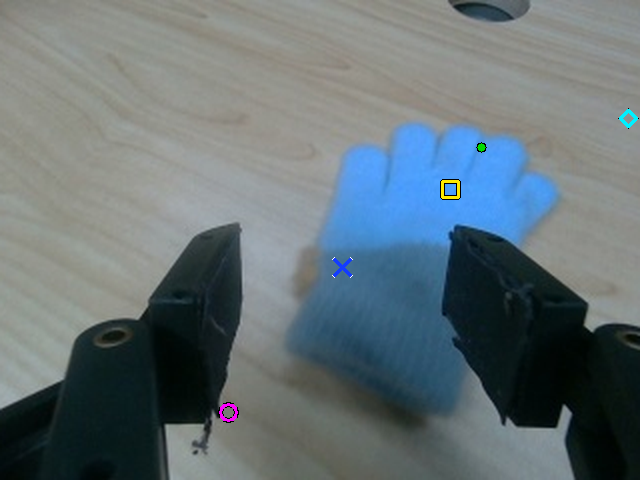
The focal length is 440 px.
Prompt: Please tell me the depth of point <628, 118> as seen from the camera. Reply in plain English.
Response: Point <628, 118> lies at roughly 21.7cm from the camera.

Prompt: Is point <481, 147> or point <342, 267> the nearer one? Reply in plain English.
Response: Between point <481, 147> and point <342, 267>, the one that comes first in depth is point <342, 267>.

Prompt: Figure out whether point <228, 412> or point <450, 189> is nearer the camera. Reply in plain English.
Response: Of point <228, 412> and point <450, 189>, the one nearer the lens is point <228, 412>.

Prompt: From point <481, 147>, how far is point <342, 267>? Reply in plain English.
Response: In the real scene, point <481, 147> and point <342, 267> are separated by 8.8cm, point to point.

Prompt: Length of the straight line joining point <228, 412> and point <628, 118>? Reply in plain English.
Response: The vector from point <228, 412> to point <628, 118> has a length of 22.7cm.

